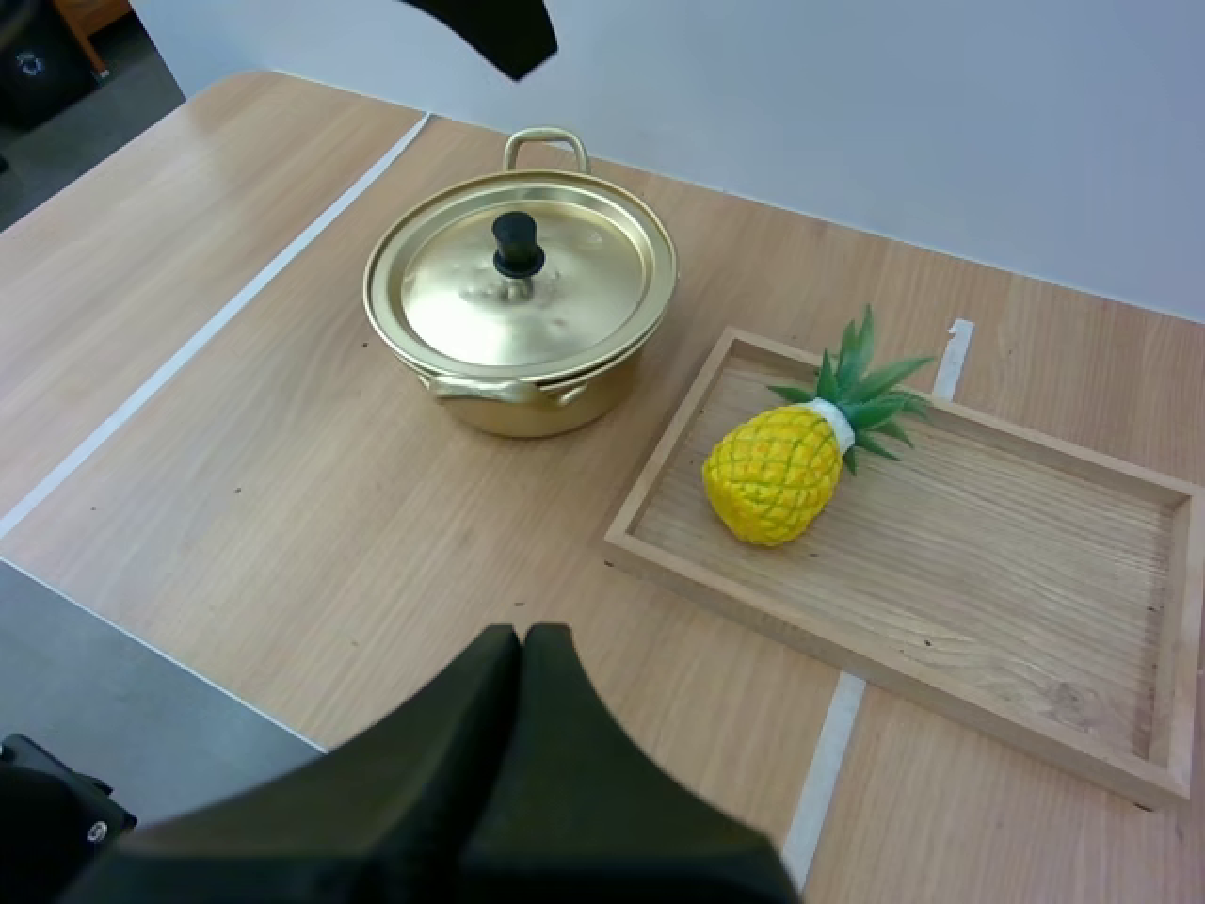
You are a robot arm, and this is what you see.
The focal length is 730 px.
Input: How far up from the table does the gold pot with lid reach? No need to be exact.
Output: ~10 centimetres
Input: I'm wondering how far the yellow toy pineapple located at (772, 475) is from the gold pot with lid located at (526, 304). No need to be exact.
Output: ~15 centimetres
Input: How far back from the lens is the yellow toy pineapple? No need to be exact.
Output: ~33 centimetres
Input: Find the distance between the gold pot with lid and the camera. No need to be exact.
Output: ~38 centimetres
